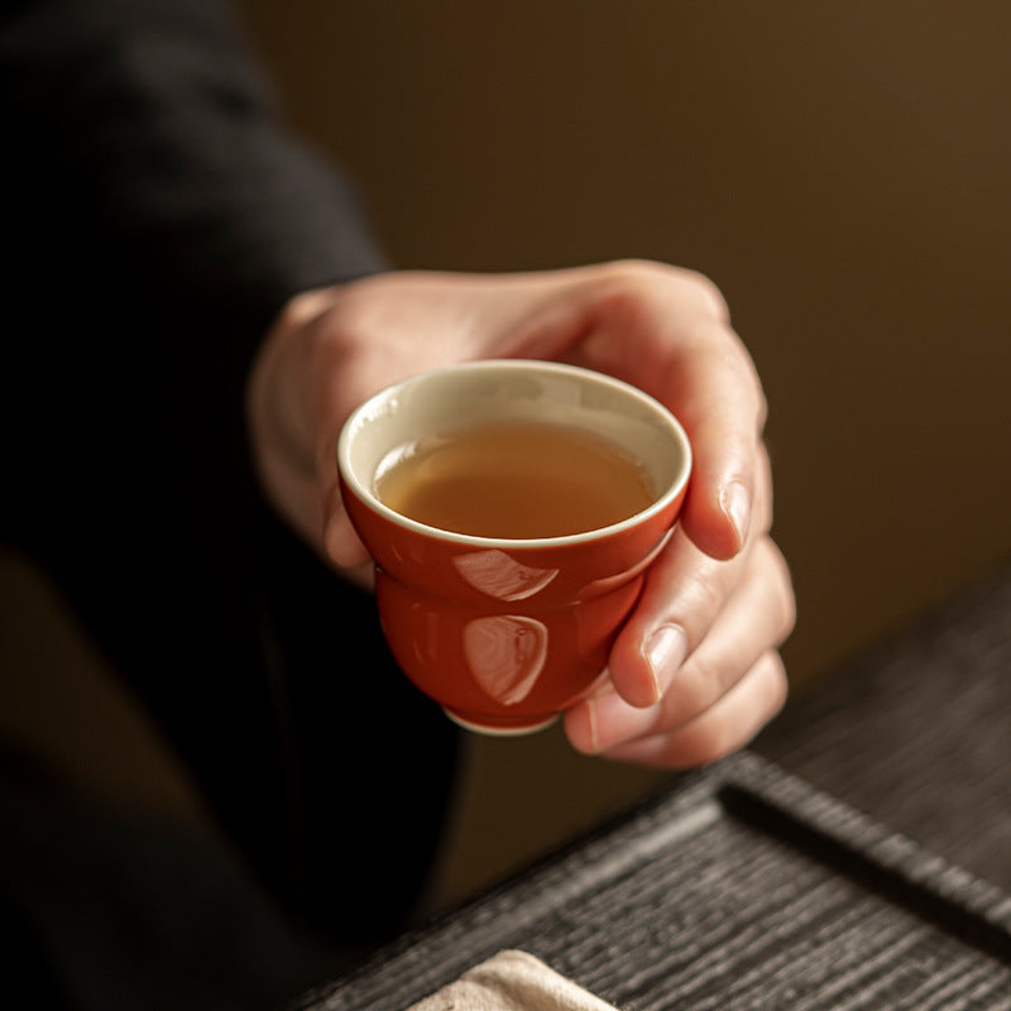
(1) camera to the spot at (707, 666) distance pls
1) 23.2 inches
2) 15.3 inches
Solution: 2
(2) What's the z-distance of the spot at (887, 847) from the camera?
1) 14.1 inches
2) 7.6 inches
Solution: 1
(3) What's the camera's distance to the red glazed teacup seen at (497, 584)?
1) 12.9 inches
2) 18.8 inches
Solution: 1
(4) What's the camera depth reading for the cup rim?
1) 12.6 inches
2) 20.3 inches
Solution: 1
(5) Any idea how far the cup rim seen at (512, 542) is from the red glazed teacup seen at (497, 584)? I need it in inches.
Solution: 0.4 inches
